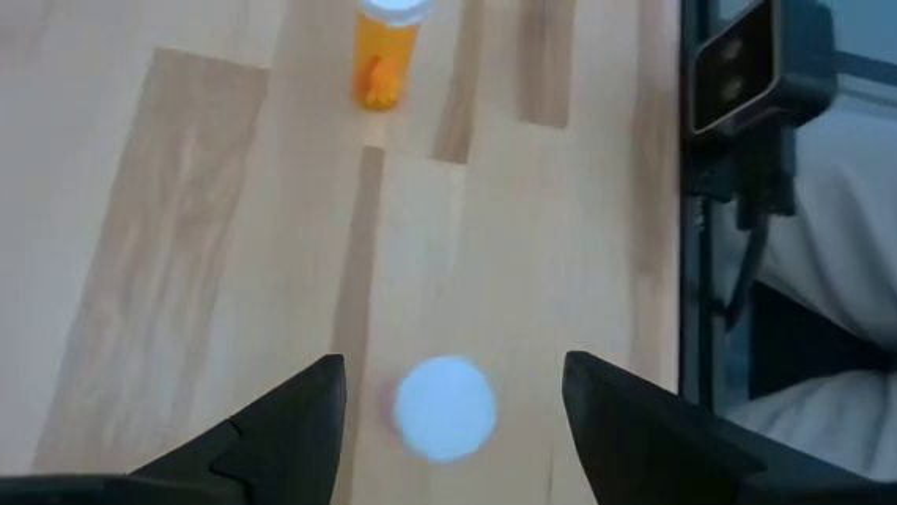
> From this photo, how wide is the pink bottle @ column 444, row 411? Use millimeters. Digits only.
27
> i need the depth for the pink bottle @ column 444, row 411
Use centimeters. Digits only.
13.0
